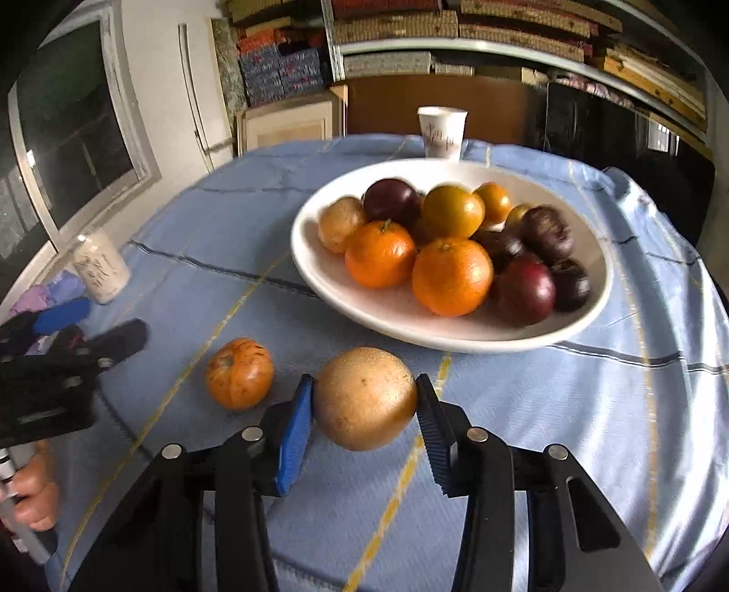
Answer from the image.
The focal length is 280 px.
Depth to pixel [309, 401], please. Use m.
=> 0.107
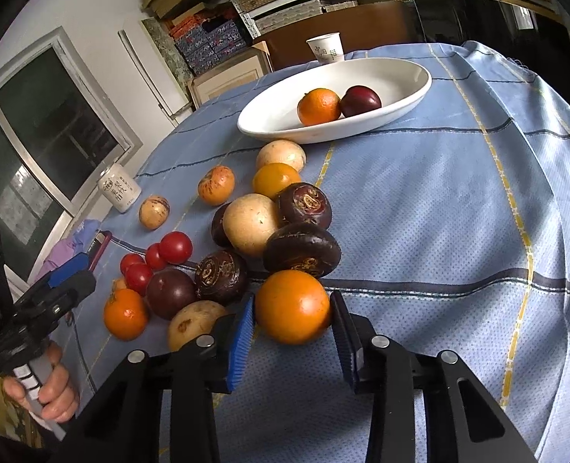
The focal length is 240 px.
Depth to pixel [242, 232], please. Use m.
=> 0.151
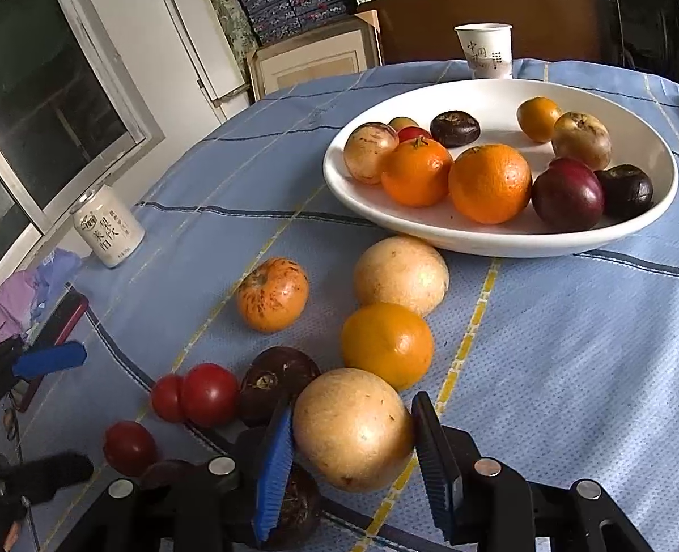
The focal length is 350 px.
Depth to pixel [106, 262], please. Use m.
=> 0.352
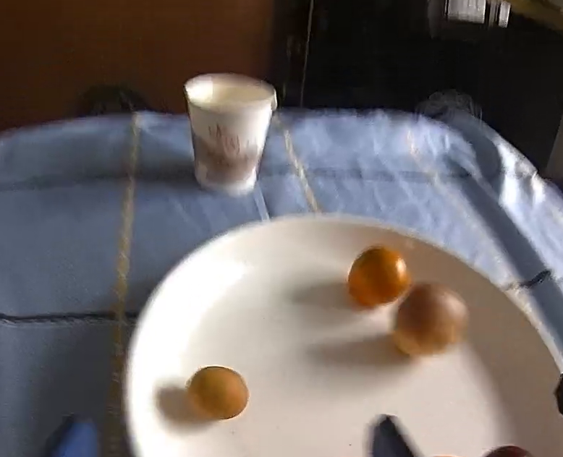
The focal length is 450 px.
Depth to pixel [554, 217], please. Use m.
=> 0.450
